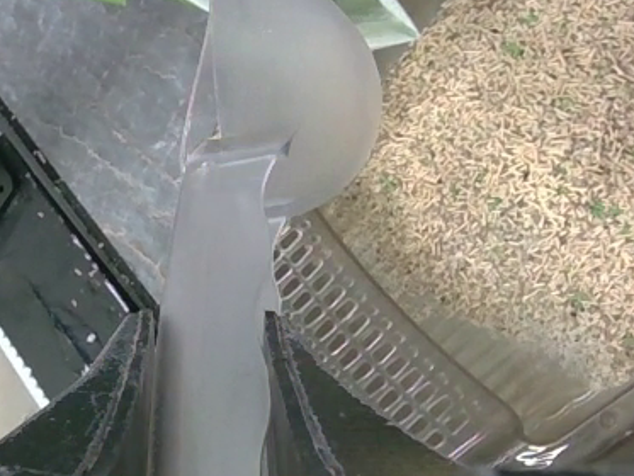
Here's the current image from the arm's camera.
**Question:** Can you tell how far the spot at <114, 298> is from the camera, in centimeters? Answer in a sentence.
**Answer:** In camera coordinates, the spot at <114, 298> has a depth of 55.4 cm.

**Question:** Which sits in front relative to the camera, the spot at <291, 84> or the spot at <410, 361>? Answer in a sentence.
**Answer:** When the spot at <291, 84> and the spot at <410, 361> are compared by distance to the camera, the closer is the spot at <291, 84>.

**Question:** What's the range from the camera to the spot at <48, 43>, in centimeters? Answer in a sentence.
**Answer:** The spot at <48, 43> lies at roughly 58.2 cm from the camera.

**Question:** Say the depth of the spot at <181, 366>. Use centimeters. Answer in a sentence.
**Answer:** The distance from the camera to the spot at <181, 366> is 12.9 cm.

**Question:** What distance separates the spot at <181, 366> from the spot at <48, 43>, in centimeters? Answer in a sentence.
**Answer:** As the crow flies, the spot at <181, 366> to the spot at <48, 43> is 52.7 cm.

**Question:** How far apart are the spot at <148, 264> and the spot at <114, 298> in real space, point to point, in centimeters? Answer in a sentence.
**Answer:** The spot at <148, 264> and the spot at <114, 298> are 4.2 cm apart.

**Question:** Next: depth of the spot at <148, 264> minus depth of the spot at <235, 313>. Use centimeters. Answer in a sentence.
**Answer:** Relative to the camera, the spot at <148, 264> is deeper than the spot at <235, 313> by 40.4 cm.

**Question:** In three-dimensional space, how far apart are the spot at <410, 361> and the spot at <291, 84>, in centimeters? Reply in plain English.
**Answer:** Straight-line distance, the spot at <410, 361> to the spot at <291, 84>: 25.0 cm.

